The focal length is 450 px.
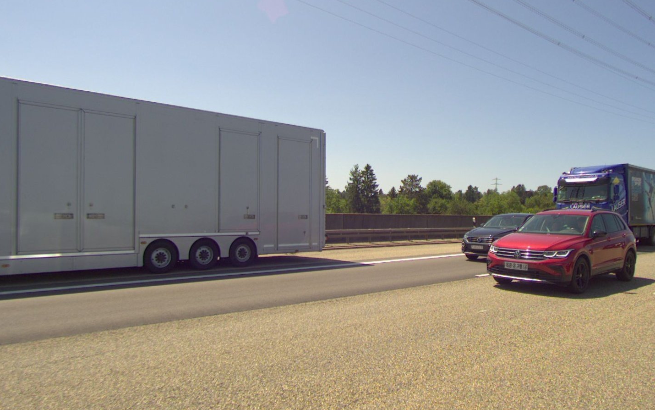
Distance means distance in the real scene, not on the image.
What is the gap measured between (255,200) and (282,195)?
0.89 metres

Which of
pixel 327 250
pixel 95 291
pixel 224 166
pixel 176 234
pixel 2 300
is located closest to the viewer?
pixel 2 300

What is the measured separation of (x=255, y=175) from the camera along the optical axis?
1290 cm

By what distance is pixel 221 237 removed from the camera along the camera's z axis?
12278mm

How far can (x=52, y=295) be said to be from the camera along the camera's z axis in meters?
8.26

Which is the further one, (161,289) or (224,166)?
(224,166)

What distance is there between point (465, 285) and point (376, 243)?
430 inches

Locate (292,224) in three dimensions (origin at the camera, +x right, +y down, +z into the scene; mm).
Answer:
(-1029, 550, 13661)

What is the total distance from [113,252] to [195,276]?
1.90m

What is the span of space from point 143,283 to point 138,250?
1574mm

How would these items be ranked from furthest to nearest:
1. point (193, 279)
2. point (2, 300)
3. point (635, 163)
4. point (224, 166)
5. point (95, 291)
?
point (635, 163) > point (224, 166) > point (193, 279) > point (95, 291) > point (2, 300)

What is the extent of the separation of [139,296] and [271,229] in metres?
5.44

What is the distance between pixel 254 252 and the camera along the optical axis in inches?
508

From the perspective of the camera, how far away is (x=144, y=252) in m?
11.1

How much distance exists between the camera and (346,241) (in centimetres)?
2034

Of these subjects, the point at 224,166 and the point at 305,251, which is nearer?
the point at 224,166

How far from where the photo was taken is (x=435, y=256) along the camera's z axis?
16289 millimetres

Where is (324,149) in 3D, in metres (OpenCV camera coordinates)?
(-0.07, -1.68, 14.50)

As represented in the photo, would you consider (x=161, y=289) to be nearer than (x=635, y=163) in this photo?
Yes

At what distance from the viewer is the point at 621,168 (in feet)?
67.2

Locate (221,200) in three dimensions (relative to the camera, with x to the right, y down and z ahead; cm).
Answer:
(-281, -11, 1227)

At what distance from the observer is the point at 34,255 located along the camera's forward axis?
9.72 meters

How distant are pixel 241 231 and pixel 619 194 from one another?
1681 centimetres
